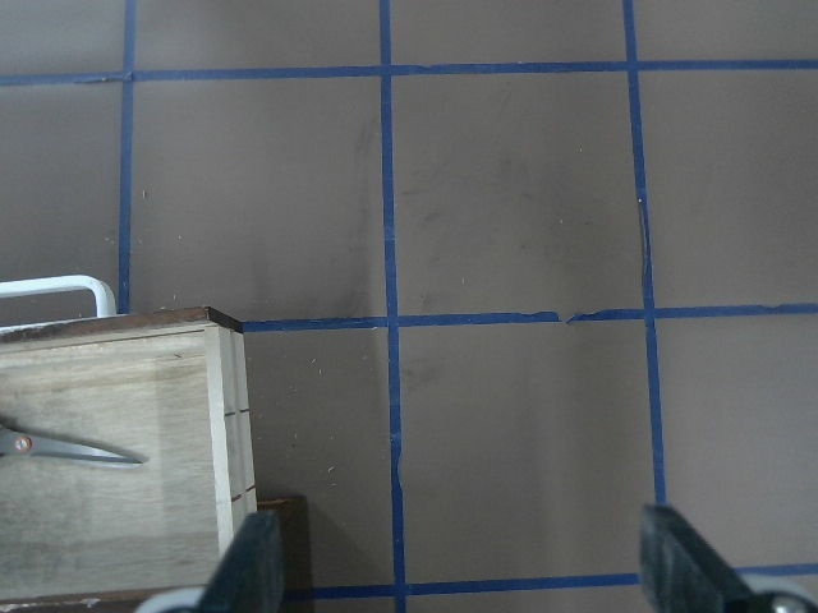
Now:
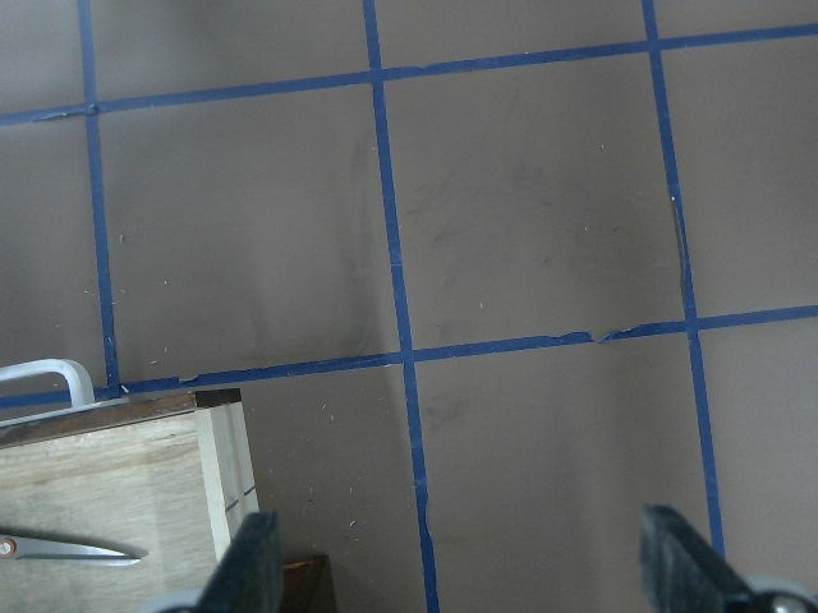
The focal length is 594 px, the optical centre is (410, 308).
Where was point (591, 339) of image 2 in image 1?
[558, 319]
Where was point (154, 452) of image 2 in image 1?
[162, 371]
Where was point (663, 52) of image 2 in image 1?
[640, 73]
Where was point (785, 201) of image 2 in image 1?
[739, 211]
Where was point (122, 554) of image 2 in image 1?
[125, 458]
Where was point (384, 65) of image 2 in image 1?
[393, 62]
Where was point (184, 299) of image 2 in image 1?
[195, 253]
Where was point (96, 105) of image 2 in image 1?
[133, 73]
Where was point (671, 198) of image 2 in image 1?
[638, 200]
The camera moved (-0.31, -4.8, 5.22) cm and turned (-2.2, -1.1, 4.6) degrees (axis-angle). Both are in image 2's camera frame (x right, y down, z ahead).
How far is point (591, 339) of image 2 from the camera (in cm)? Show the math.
In image 1: (558, 319)
Lens distortion: small
With the camera's turn undone = (558, 319) rotated by (2.2, 1.1, -4.6) degrees = (570, 284)
Shift in y = 284 − 339 = -55 px
Pixels from centre = 284 − 308 = -24 px
Depth = (focal length × move down − pixels from centre × move ahead) ÷ shift = (594 × (-4.8) − (-24) × 5.22) ÷ (-55) = (-2851.2 − (-125.28)) ÷ (-55) = -2725.92 ÷ (-55) = 49.6 cm
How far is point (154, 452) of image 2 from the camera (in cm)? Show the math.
In image 1: (162, 371)
Lens distortion: small
With the camera's turn undone = (162, 371) rotated by (2.2, 1.1, -4.6) degrees = (181, 367)
Shift in y = 367 − 452 = -85 px
Pixels from centre = 367 − 308 = 59 px
Depth = (focal length × move down − pixels from centre × move ahead) ÷ shift = (594 × (-4.8) − 59 × 5.22) ÷ (-85) = (-2851.2 − 307.98) ÷ (-85) = -3159.18 ÷ (-85) = 37.2 cm
